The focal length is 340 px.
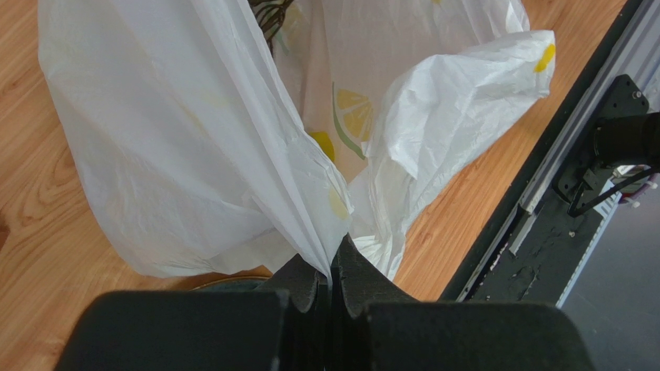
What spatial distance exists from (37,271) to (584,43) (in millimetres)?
661

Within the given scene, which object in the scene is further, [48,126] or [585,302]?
[585,302]

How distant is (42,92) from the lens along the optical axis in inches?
10.81

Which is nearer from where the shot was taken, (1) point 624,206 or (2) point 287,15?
(2) point 287,15

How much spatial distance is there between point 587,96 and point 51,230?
0.621 m

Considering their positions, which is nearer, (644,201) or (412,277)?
(412,277)

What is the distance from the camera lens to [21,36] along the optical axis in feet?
0.887

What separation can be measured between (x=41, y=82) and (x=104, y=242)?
0.454 ft

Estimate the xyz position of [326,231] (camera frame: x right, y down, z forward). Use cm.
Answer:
(-0.1, 1.5, 11.1)

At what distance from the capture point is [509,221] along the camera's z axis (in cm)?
42.4

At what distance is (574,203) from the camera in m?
0.439

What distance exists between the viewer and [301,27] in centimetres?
30.9

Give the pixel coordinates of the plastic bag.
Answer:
(188, 154)

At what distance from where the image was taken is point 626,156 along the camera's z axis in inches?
16.33

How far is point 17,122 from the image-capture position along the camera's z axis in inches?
10.65

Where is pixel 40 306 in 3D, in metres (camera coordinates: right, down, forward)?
(-0.238, 0.099, 0.278)

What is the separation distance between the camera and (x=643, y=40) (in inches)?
19.02

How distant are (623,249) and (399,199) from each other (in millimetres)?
522
